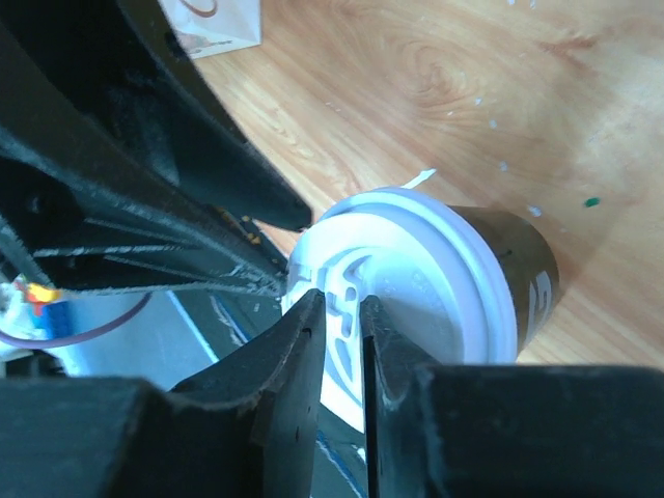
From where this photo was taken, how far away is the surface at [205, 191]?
180 mm
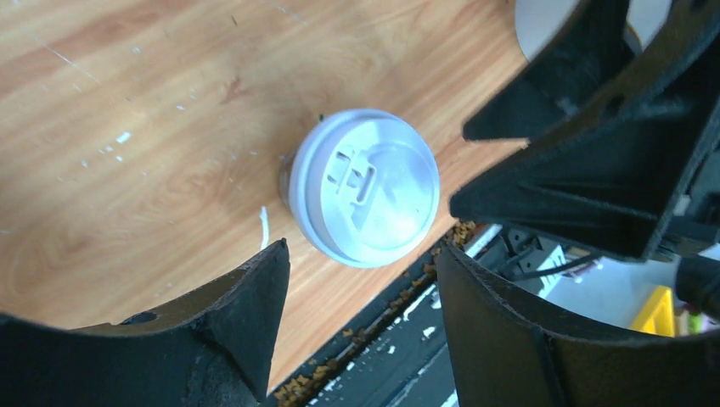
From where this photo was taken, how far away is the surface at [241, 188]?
263 mm
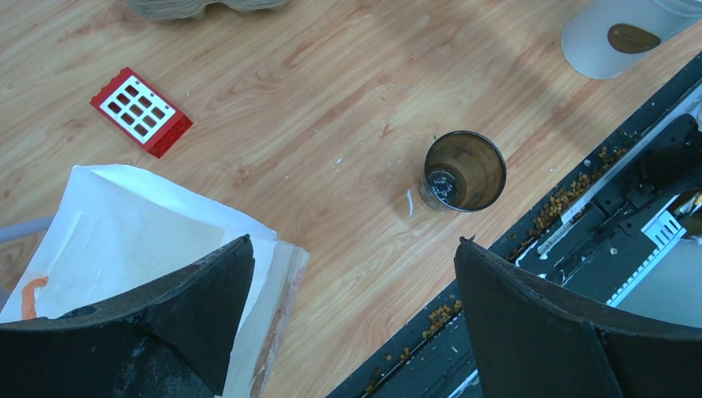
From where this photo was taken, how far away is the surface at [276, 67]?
485 mm
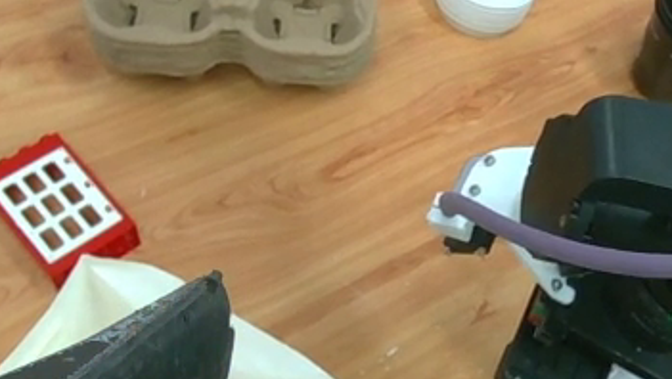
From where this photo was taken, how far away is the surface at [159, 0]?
684 mm
